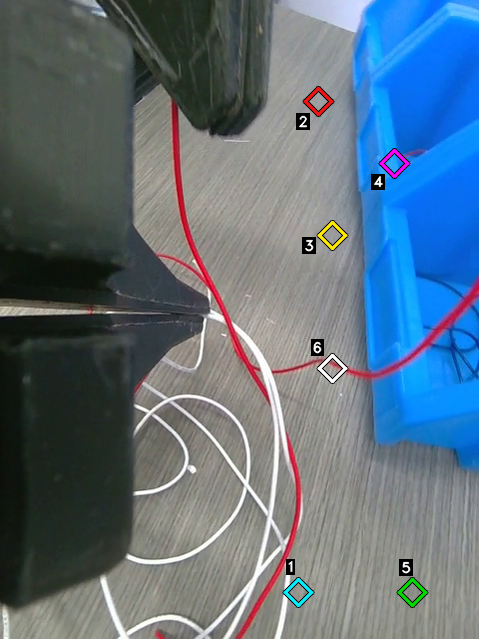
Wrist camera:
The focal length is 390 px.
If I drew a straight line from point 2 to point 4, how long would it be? approx. 18.3 centimetres
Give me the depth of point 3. approx. 29.9 centimetres
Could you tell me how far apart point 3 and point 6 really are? approx. 11.3 centimetres
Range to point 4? approx. 26.7 centimetres
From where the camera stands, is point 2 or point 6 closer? point 6
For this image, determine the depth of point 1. approx. 17.4 centimetres
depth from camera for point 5 approx. 18.1 centimetres
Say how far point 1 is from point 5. approx. 5.5 centimetres
